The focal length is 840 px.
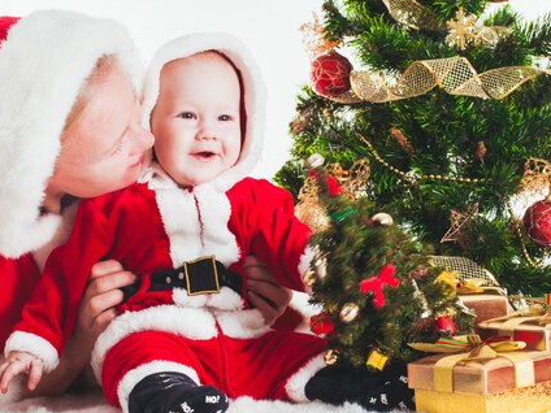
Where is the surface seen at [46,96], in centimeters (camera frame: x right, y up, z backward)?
(-30, 14, -110)

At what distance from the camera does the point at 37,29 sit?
3.74 feet

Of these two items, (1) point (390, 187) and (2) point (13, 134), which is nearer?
(2) point (13, 134)

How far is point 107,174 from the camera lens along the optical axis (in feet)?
3.93

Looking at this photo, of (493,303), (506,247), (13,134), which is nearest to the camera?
(13,134)

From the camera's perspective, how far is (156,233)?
1.27 meters

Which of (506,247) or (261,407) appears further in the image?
(506,247)

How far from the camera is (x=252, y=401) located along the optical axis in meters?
1.18

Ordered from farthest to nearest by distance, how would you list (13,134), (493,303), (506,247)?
(506,247)
(493,303)
(13,134)

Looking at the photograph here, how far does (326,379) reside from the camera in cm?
116

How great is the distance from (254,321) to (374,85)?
23.9 inches

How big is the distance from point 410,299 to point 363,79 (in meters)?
0.63

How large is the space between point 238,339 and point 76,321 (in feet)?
0.80

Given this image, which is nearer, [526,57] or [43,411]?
[43,411]

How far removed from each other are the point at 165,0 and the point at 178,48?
909 millimetres

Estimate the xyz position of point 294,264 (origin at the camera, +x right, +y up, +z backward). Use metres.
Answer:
(0.03, -0.09, -1.27)

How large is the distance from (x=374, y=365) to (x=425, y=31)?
2.86ft

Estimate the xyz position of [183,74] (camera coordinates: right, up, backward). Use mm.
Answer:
(-138, 199, -1262)

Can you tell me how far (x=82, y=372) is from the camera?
1340 mm

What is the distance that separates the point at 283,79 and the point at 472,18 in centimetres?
80

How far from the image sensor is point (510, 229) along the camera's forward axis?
5.67 ft

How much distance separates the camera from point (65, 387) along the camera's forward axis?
1311 millimetres

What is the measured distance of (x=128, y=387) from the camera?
1.07 metres
